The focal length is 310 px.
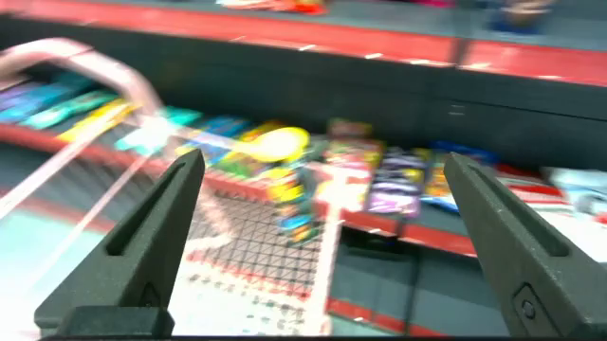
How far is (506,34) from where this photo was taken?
1.379ft

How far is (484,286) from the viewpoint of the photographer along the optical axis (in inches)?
39.49

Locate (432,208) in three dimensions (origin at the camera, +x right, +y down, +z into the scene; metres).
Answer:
(0.300, 0.079, 0.717)

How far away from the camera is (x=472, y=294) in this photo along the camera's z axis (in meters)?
0.990

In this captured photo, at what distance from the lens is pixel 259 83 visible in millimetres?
911

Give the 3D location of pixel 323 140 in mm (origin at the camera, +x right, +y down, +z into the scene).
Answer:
(59, -100, 905)

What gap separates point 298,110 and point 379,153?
27.6 centimetres

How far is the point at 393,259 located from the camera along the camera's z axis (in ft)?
3.477

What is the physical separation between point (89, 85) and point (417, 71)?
1.161 metres

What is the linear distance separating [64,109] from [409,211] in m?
1.188

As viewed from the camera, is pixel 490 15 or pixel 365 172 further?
pixel 365 172

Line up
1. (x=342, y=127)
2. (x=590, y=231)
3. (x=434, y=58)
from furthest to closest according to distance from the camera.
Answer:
1. (x=342, y=127)
2. (x=590, y=231)
3. (x=434, y=58)

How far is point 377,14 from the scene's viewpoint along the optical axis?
0.498 meters

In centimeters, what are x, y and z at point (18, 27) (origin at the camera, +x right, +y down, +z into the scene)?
(-95.9, -49.4, 103.6)

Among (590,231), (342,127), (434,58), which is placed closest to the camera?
(434,58)

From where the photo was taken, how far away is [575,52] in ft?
1.276

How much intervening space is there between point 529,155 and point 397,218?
0.433 metres

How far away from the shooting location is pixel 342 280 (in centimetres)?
101.9

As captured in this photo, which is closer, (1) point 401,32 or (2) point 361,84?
(1) point 401,32

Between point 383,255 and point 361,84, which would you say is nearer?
point 361,84

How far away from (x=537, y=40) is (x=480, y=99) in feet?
1.232

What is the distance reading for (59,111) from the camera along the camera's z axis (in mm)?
1074

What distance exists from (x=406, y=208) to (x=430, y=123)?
0.902 ft
